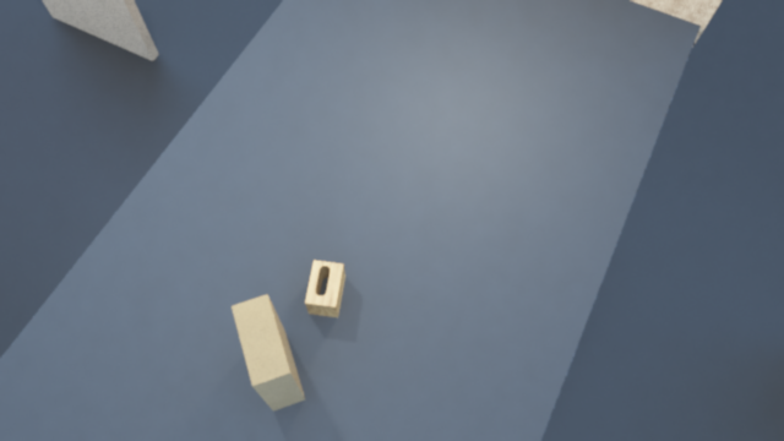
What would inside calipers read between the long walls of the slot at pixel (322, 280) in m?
0.02
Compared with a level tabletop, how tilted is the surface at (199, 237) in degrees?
0
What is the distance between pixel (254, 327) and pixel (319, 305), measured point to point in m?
0.18
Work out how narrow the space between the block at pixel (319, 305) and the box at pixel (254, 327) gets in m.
0.05
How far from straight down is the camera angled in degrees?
27
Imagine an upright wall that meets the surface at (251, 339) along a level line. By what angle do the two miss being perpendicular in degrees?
0
